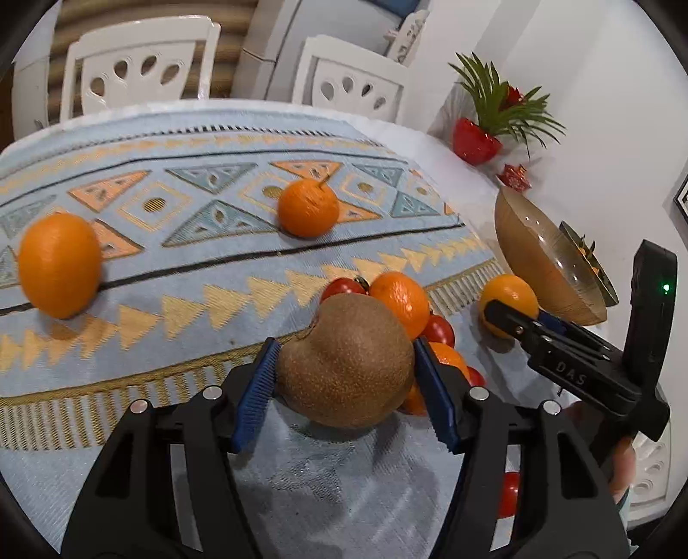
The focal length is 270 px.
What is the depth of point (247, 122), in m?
0.310
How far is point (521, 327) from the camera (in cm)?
15.0
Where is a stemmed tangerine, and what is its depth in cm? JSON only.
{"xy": [308, 209], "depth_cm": 17.4}
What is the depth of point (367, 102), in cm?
62.7
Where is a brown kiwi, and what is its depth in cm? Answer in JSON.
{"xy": [344, 361], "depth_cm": 9.4}
